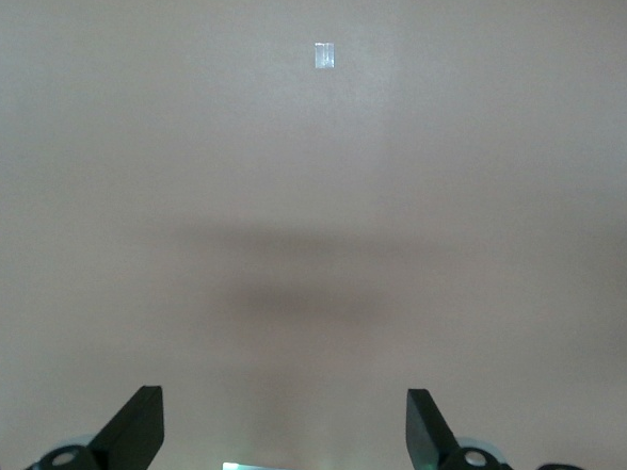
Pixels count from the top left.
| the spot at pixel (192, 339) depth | 0.627 meters |
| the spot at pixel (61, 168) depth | 0.572 meters |
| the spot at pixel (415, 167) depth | 0.559 meters |
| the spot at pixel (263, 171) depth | 0.566 meters |
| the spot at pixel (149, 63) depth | 0.537 meters |
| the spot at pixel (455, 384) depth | 0.631 meters |
